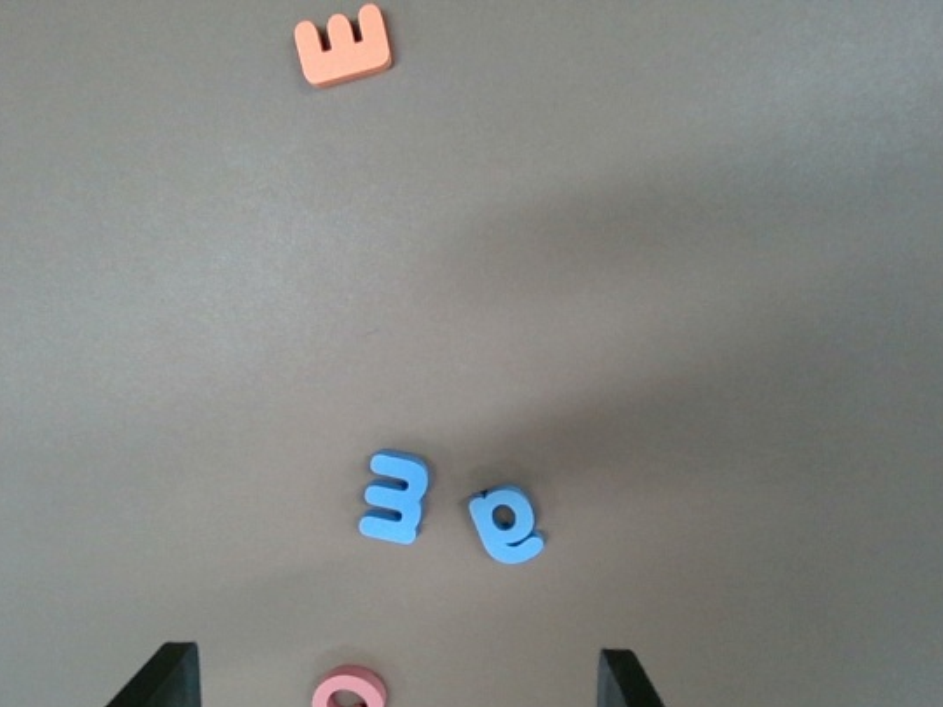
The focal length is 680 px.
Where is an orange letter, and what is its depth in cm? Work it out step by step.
Location: (343, 46)
Edge pixels: (300, 58), (389, 34)
Span in the image = √((389 − 300)² + (58 − 34)²) = 92 px
Physical span ≈ 3.3 cm
Depth = focal length × physical span ÷ span in the image = 680 × 3.3 ÷ 92 = 24.4 cm
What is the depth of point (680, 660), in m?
0.298
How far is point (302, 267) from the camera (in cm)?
26.4
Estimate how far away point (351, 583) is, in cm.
29.7
